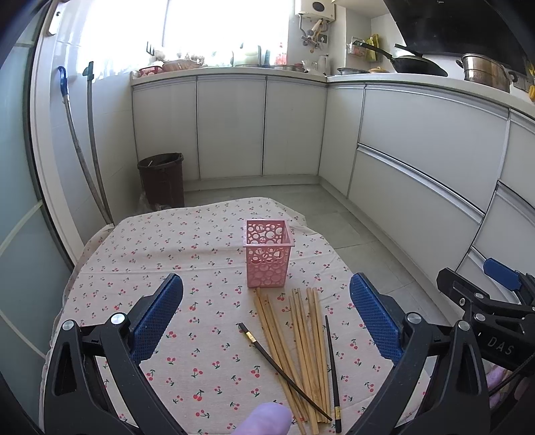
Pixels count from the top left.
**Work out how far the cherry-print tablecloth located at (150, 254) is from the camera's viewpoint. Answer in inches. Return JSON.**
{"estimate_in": 15.9}

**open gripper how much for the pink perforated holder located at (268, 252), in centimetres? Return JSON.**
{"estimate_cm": 6.9}

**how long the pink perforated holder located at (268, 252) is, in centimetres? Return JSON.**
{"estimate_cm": 12.3}

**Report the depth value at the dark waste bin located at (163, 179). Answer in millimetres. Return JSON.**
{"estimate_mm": 913}

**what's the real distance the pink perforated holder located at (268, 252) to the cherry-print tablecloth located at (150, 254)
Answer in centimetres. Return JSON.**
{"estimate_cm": 27.8}

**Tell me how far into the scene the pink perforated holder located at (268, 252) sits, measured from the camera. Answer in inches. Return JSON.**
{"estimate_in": 12.4}

